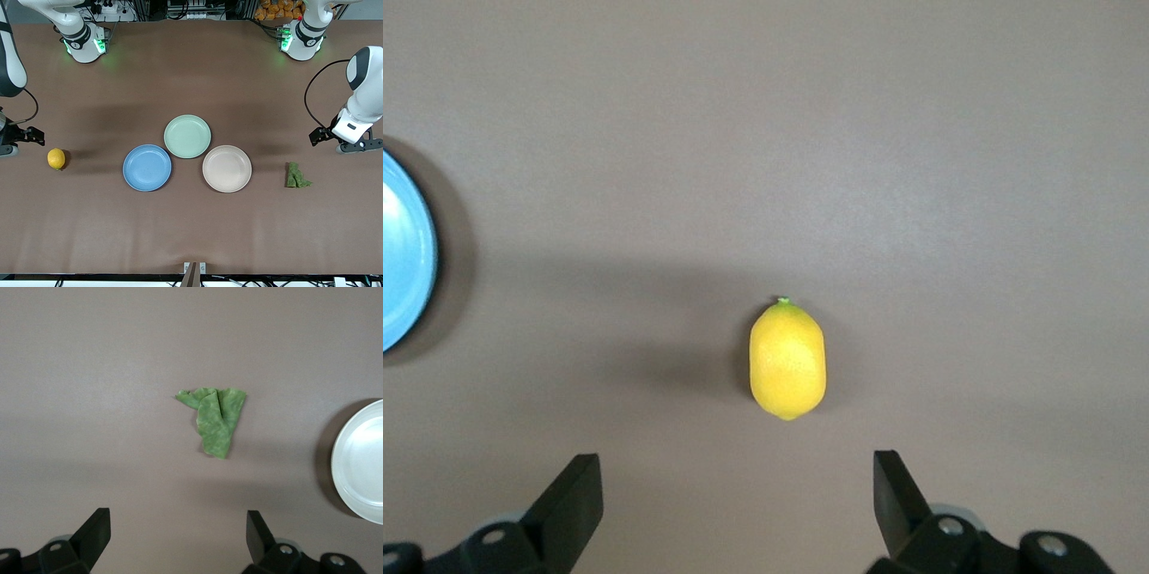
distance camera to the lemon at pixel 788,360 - 33.1 centimeters
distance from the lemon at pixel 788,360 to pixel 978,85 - 26.0 centimeters
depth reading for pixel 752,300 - 38.2 centimeters
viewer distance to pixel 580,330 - 38.7 centimeters
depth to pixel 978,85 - 35.9 centimeters
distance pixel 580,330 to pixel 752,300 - 14.6 centimeters
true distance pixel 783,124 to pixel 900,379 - 22.9 centimeters
